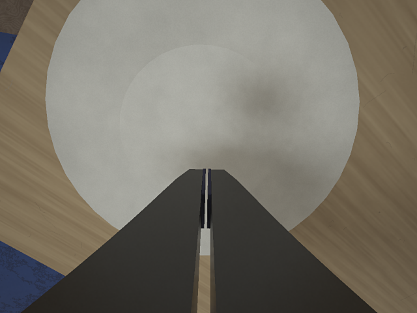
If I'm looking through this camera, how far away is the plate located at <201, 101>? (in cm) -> ~17.1cm
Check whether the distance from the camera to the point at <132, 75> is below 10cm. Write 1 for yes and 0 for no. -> 0
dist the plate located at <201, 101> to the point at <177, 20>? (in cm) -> ~5.8cm
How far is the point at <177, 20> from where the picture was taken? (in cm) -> ~14.6cm
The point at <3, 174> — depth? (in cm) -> ~20.3cm
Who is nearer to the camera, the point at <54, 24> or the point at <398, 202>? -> the point at <54, 24>
